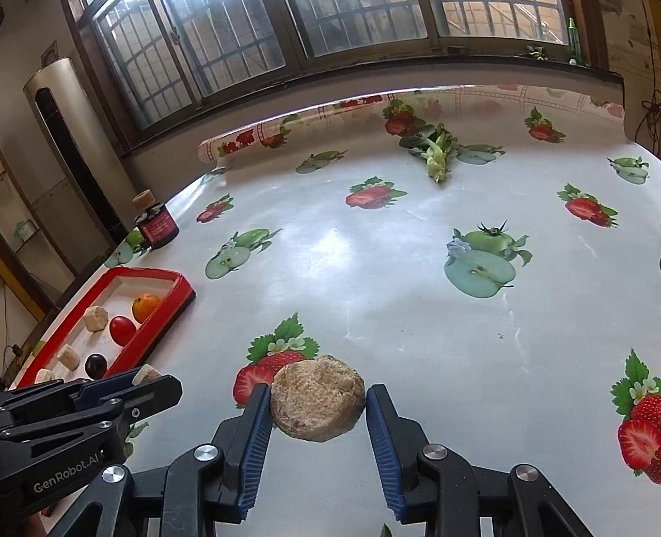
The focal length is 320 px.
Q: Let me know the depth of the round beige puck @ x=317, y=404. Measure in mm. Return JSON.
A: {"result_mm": 104}
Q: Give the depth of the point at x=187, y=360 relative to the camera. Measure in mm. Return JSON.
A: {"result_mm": 247}
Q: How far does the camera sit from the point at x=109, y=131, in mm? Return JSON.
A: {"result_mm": 1624}
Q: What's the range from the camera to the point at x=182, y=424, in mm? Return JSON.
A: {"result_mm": 196}
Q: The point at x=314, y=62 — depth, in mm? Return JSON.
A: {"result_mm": 1253}
